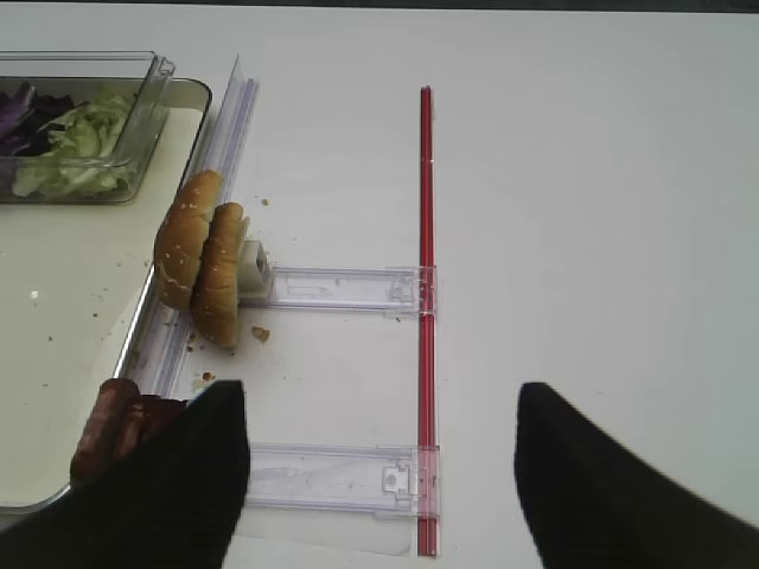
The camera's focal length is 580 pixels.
How much reach is still needed along the approach axis to get level with the red strip at (428, 524)?
Answer:
14.2 cm
What left-right shift would put the TCP in line with the red strip at (428, 524)?
Answer:
right by 2.6 cm
Before grasping, in my camera's picture, do I need to go up or down to point straight at the red strip at (428, 524)?
Answer:
down
